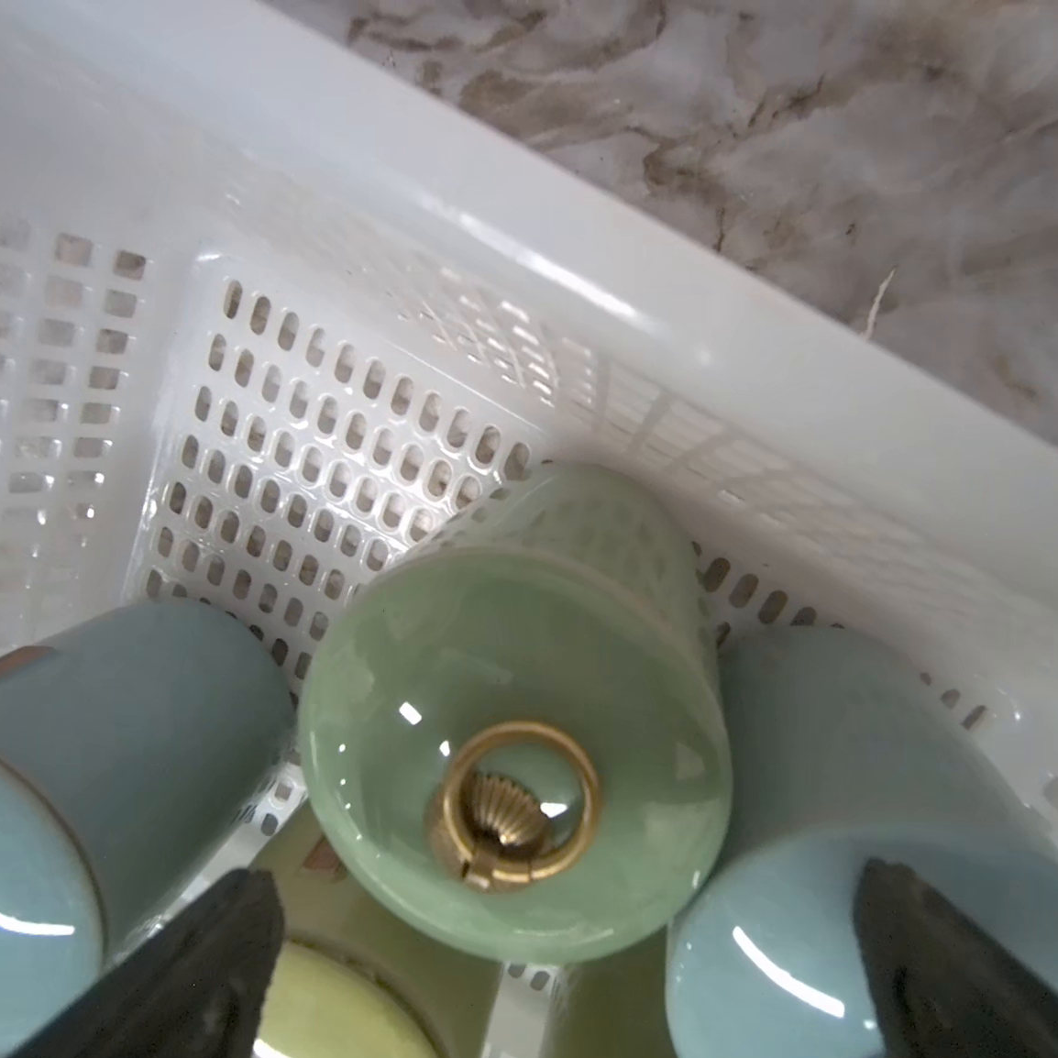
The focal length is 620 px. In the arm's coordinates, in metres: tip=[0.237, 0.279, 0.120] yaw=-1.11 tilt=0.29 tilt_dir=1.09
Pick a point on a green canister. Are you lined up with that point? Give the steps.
Green canister: at (507, 720)
Going straight down, the gripper lands at: (581, 866)
Gap right in the picture: about -0.011 m
Gap up in the picture: about 0.025 m
Picture right, in the arm's axes = (cos(yaw), sin(yaw)) = (cos(-1.11), sin(-1.11)) = (0.445, -0.896)
Picture up, in the arm's axes = (-sin(yaw), cos(yaw)) = (0.896, 0.445)
Move = gap right * picture right + gap up * picture up = -0.011 * (0.445, -0.896) + 0.025 * (0.896, 0.445) = (0.018, 0.021) m
New position = tip + move = (0.237, 0.279) + (0.018, 0.021) = (0.255, 0.300) m
Distance to move = sqrt(0.018^2 + 0.021^2) = 0.028 m
Lined up (within 0.02 m)? 0.028 >= 0.02, so no
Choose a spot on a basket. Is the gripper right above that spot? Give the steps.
Basket: at (152, 311)
Going straight down, the gripper lands at: (581, 866)
Gap right in the picture: about -0.138 m
Gap up in the picture: about 0.091 m
Picture right, in the arm's axes = (cos(yaw), sin(yaw)) = (cos(-1.11), sin(-1.11)) = (0.445, -0.896)
Picture up, in the arm's axes = (-sin(yaw), cos(yaw)) = (0.896, 0.445)
Move = gap right * picture right + gap up * picture up = -0.138 * (0.445, -0.896) + 0.091 * (0.896, 0.445) = (0.020, 0.164) m
New position = tip + move = (0.237, 0.279) + (0.020, 0.164) = (0.257, 0.443) m
Distance to move = sqrt(0.020^2 + 0.164^2) = 0.165 m
Lined up (within 0.02 m)? 0.165 >= 0.02, so no
